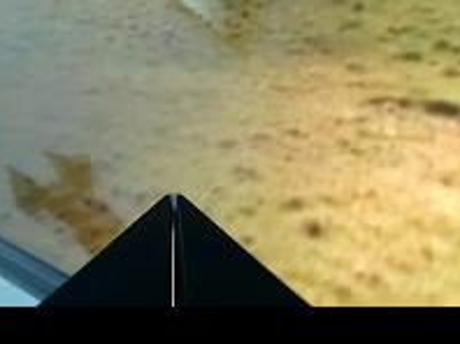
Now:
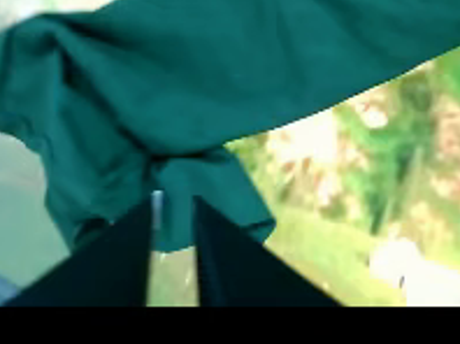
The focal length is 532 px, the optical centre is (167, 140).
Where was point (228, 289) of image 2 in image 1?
on the gripper
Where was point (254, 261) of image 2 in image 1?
on the gripper
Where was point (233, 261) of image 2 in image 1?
on the gripper
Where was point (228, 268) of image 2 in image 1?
on the gripper
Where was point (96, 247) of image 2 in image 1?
on the gripper
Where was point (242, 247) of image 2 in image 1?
on the gripper
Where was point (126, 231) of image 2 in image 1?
on the gripper
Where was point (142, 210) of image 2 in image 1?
on the gripper
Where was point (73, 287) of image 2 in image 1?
on the gripper
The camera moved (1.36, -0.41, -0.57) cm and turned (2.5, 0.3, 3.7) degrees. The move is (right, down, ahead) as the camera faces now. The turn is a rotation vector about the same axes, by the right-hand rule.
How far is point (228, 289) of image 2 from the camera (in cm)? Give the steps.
Match in image 1: it moves with the camera, so can't triangulate
Depth ≈ 13.4 cm
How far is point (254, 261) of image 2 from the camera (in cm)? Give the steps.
Match in image 1: it moves with the camera, so can't triangulate
Depth ≈ 14.1 cm
